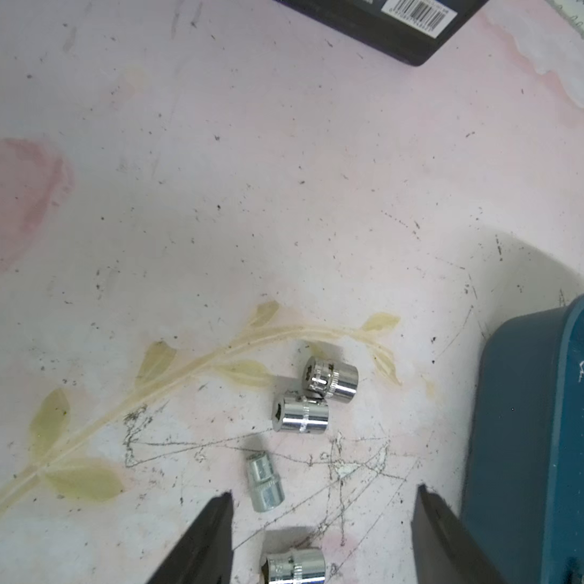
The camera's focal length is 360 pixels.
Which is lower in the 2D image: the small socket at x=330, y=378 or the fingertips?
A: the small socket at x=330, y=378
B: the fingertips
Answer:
B
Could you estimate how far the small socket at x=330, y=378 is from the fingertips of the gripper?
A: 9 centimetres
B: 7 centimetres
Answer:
A
